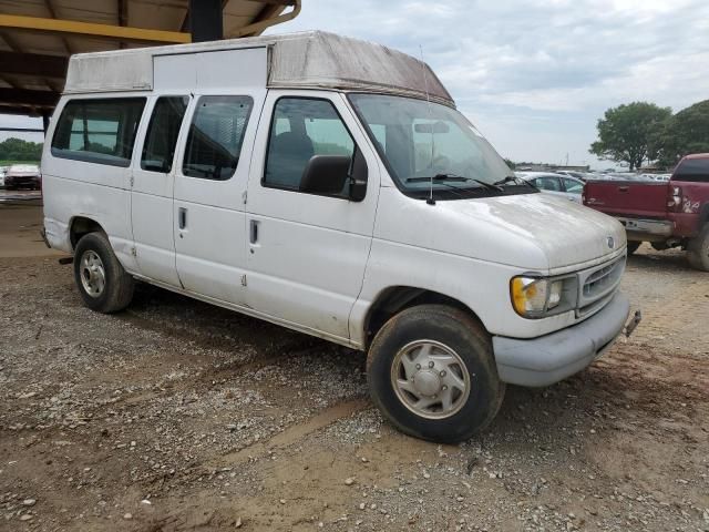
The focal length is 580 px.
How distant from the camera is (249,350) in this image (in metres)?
4.89

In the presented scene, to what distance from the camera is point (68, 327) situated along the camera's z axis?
533cm

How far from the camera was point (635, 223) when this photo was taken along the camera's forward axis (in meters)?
9.39

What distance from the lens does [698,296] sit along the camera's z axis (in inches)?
299

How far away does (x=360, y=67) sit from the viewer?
3908mm

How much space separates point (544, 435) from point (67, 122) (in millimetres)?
5329

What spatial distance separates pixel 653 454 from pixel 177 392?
3.09 meters

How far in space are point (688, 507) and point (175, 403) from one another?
10.1 ft

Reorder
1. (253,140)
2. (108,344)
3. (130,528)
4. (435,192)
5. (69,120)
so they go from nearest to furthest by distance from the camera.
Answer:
(130,528) → (435,192) → (253,140) → (108,344) → (69,120)

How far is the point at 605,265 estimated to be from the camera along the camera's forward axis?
142 inches

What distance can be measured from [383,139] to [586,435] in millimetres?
2268

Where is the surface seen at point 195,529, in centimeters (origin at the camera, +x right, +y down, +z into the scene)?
(-74, 122, 268)

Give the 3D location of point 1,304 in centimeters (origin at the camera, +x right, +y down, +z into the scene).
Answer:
(-372, 40, 608)

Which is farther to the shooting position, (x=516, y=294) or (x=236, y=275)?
(x=236, y=275)

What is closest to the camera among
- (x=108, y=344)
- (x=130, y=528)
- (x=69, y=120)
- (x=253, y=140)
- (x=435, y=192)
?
(x=130, y=528)

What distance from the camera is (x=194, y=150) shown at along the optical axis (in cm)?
458

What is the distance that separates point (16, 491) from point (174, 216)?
2.39 m

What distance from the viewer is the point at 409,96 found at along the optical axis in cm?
418

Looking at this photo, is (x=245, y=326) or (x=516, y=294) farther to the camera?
(x=245, y=326)

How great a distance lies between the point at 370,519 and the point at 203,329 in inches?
122

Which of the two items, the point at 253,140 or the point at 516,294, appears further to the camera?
the point at 253,140

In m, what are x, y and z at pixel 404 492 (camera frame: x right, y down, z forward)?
(0.26, 1.18, 2.99)

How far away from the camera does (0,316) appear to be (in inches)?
223
